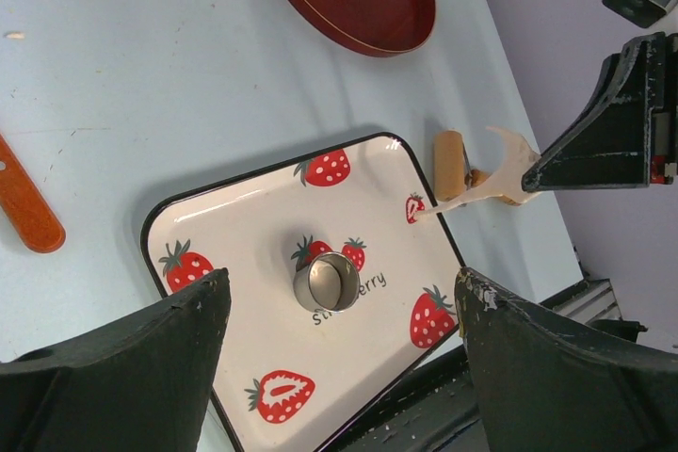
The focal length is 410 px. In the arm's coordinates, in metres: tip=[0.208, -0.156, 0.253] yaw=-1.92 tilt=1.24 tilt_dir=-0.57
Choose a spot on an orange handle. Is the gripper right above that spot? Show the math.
Orange handle: at (39, 228)
Where the gripper would land: (190, 322)
Error right in the picture ≈ -0.118 m
Error up in the picture ≈ 0.061 m
Picture right, in the arm's axes = (cos(yaw), sin(yaw)) = (cos(-1.92), sin(-1.92)) = (-0.342, -0.940)
Picture up, in the arm's axes = (-sin(yaw), cos(yaw)) = (0.940, -0.342)
Move = error right * picture right + error up * picture up = -0.118 * (-0.342, -0.940) + 0.061 * (0.940, -0.342) = (0.098, 0.090) m
Goal = tip + move = (0.208, -0.156) + (0.098, 0.090) = (0.306, -0.066) m
Distance to move = sqrt(0.098^2 + 0.090^2) = 0.133 m
Lined up (within 0.02 m)? 0.133 >= 0.02, so no
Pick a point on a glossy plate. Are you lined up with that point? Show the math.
Glossy plate: at (308, 364)
Where the gripper would land: (190, 322)
Error right in the picture ≈ 0.116 m
Error up in the picture ≈ -0.036 m
Picture right, in the arm's axes = (cos(yaw), sin(yaw)) = (cos(-1.92), sin(-1.92)) = (-0.342, -0.940)
Picture up, in the arm's axes = (-sin(yaw), cos(yaw)) = (0.940, -0.342)
Move = error right * picture right + error up * picture up = 0.116 * (-0.342, -0.940) + (-0.036) * (0.940, -0.342) = (-0.074, -0.097) m
Goal = tip + move = (0.208, -0.156) + (-0.074, -0.097) = (0.134, -0.253) m
Distance to move = sqrt((-0.074)^2 + (-0.097)^2) = 0.122 m
Lined up (within 0.02 m)? 0.122 >= 0.02, so no
